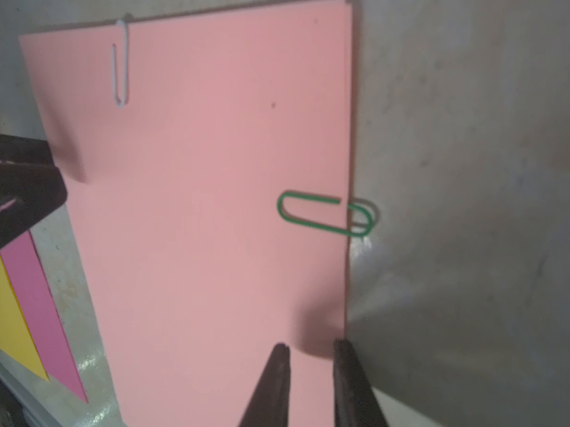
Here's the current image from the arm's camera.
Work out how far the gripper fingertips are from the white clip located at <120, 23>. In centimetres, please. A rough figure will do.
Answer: 11 centimetres
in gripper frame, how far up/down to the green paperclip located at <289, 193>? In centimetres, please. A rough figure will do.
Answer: 5 centimetres up
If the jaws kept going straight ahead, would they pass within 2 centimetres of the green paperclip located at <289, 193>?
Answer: no
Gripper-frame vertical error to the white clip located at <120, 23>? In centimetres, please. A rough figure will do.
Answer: 8 centimetres up
